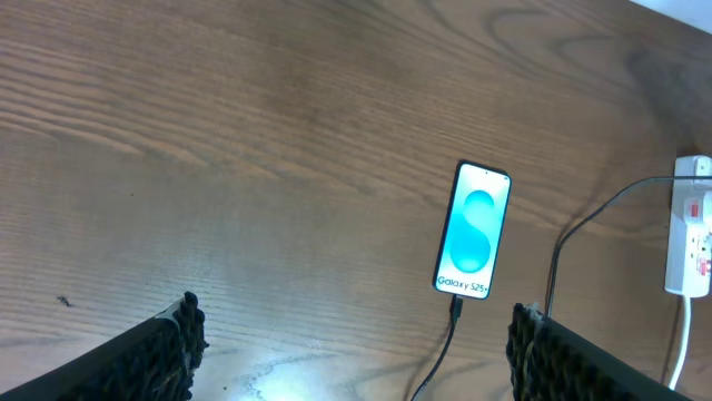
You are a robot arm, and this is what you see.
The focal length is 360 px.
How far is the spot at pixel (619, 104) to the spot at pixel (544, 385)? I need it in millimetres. Approx. 577 mm
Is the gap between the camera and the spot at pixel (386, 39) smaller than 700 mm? Yes
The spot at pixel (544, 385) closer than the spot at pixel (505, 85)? Yes
